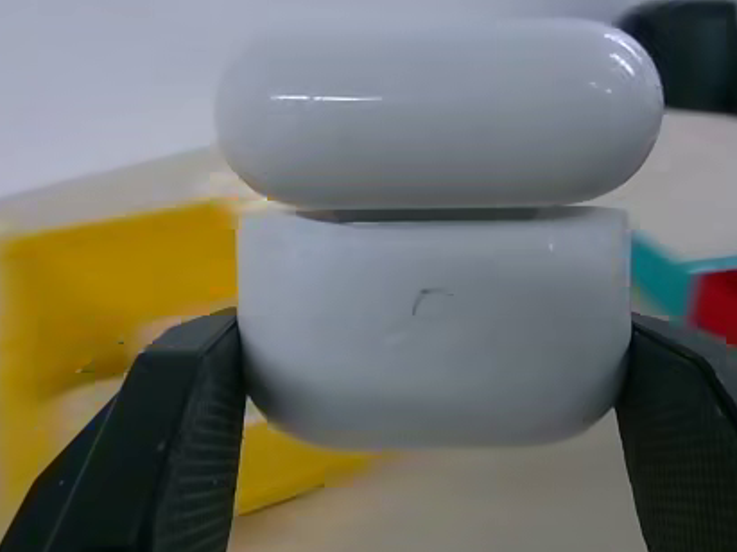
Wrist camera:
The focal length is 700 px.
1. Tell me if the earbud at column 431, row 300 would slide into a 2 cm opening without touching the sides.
no
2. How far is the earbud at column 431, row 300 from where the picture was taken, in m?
0.08
